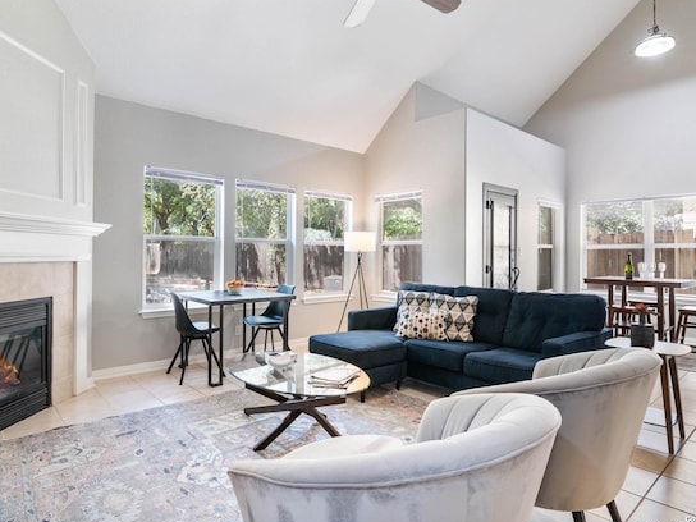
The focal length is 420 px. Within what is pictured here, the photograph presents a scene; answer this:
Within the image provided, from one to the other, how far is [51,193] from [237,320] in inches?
90.1

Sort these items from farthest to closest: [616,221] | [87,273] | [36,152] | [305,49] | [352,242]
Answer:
[616,221]
[352,242]
[305,49]
[87,273]
[36,152]

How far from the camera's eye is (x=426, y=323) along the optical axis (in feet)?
12.4

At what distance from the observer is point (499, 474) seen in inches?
36.6

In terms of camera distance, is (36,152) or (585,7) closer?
(36,152)

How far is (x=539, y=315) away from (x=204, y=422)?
273 centimetres

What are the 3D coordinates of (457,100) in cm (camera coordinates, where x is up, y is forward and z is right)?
(227, 599, 154)

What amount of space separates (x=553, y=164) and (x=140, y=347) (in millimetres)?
6043

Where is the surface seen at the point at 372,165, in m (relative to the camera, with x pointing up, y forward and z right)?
(1.34, 5.94, 0.35)

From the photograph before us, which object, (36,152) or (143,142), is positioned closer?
(36,152)

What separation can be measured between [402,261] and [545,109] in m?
3.69

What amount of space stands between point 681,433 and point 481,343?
4.58ft

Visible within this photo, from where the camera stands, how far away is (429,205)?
5.14 meters

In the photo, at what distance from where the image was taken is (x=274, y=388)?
7.75ft

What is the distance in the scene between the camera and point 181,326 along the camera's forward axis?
383 centimetres

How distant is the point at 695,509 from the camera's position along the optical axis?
1.98 m

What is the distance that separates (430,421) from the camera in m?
1.54

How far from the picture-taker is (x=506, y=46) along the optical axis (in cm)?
561

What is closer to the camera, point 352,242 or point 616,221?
point 352,242

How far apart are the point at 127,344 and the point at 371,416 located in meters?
2.51

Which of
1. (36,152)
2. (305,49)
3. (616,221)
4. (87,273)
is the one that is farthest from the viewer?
(616,221)

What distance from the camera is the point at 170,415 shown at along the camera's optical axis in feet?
9.94

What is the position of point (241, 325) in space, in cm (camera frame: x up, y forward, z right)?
(-75, 483, -124)
